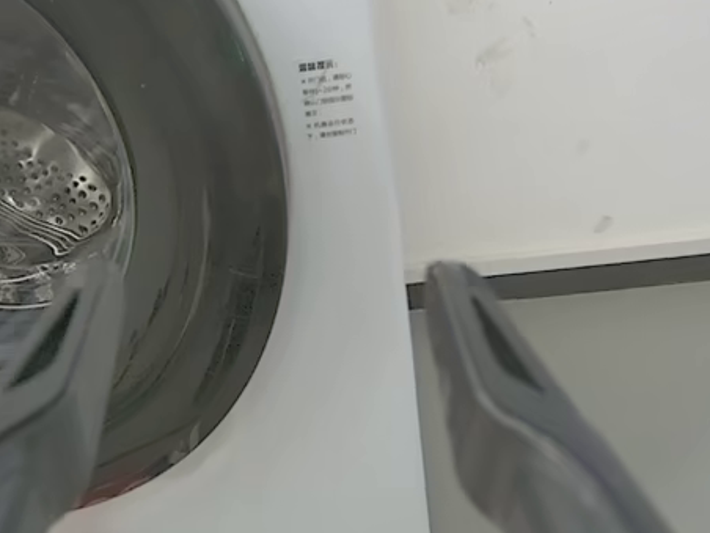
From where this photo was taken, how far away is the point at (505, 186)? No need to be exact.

It's roughly 112 cm from the lens.

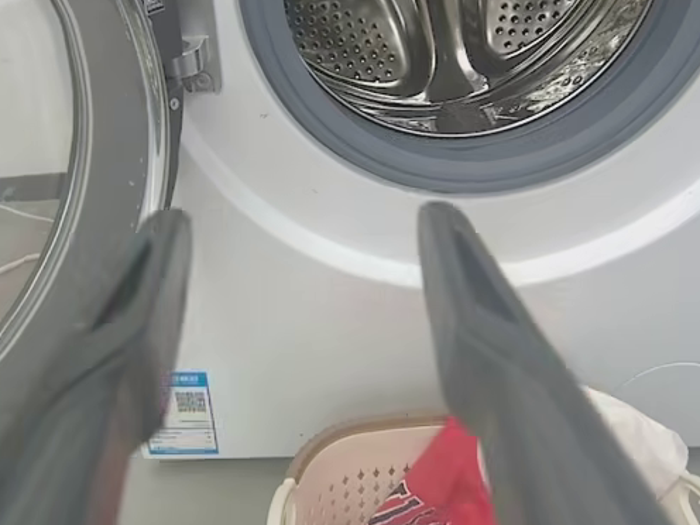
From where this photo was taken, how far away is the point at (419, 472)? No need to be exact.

It's roughly 59 cm from the lens.

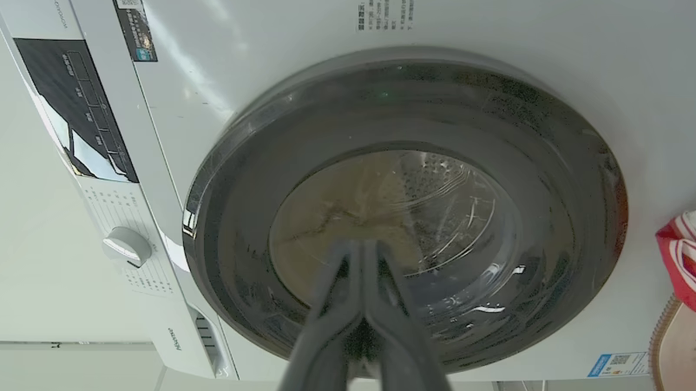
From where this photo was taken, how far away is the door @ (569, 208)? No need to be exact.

It's roughly 43 cm from the lens.

